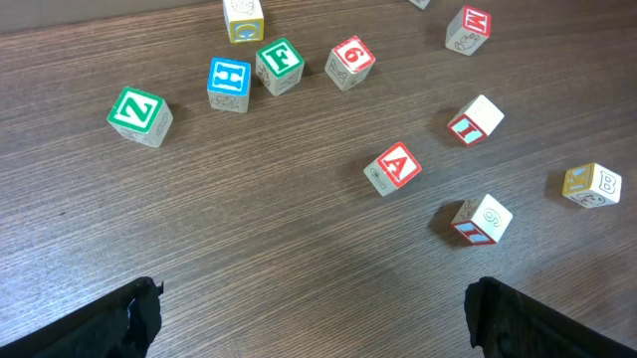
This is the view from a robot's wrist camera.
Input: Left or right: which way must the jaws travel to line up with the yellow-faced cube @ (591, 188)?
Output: right
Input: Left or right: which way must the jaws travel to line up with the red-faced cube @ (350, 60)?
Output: right
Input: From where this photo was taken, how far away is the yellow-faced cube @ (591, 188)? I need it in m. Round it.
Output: 0.29 m
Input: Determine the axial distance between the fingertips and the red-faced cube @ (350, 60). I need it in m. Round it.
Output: 0.22 m
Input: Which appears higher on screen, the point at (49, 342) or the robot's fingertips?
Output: the robot's fingertips
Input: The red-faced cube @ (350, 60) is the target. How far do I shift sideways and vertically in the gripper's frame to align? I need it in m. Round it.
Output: right: 0.03 m; up: 0.04 m
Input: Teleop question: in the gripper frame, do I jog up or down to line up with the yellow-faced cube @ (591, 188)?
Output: down
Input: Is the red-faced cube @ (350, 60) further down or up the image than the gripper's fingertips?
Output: up
